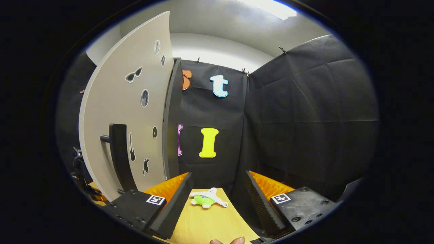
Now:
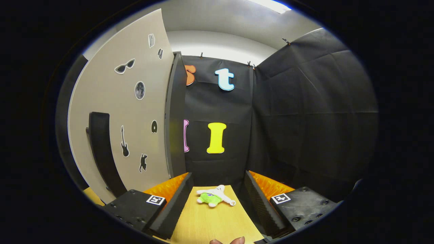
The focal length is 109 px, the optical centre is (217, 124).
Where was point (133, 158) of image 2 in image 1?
[138, 162]
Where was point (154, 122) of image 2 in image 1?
[155, 127]
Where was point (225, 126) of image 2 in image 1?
[217, 132]
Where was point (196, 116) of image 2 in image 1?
[189, 121]
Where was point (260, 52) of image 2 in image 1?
[255, 58]
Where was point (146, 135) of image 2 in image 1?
[148, 140]
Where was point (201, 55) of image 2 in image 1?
[198, 60]
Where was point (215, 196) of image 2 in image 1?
[208, 198]
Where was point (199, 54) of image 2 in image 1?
[195, 59]
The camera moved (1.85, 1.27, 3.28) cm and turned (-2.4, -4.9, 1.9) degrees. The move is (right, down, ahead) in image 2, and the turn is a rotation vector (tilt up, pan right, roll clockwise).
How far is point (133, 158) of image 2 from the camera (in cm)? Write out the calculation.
In image 1: (138, 162)
Lens distortion: too large to triangulate
Depth by eye ~ 16.0 cm
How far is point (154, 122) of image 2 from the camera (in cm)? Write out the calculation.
In image 1: (155, 127)
Lens distortion: too large to triangulate
Depth by eye ~ 28.3 cm
